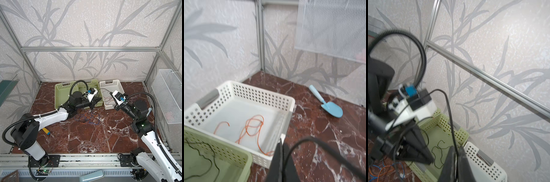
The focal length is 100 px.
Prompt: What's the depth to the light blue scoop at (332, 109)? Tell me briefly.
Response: I'd estimate 438 mm.

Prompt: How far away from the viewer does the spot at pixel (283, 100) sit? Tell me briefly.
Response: That's 395 mm.

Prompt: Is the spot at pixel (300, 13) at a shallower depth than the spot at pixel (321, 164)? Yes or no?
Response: No

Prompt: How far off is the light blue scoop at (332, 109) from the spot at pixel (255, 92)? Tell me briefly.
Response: That's roughly 346 mm.

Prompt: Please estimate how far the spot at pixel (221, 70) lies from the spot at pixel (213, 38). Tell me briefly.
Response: Roughly 133 mm in a straight line.

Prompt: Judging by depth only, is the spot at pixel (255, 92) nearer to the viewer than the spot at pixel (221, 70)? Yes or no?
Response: Yes

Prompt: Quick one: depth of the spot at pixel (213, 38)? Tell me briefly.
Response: Maybe 446 mm.

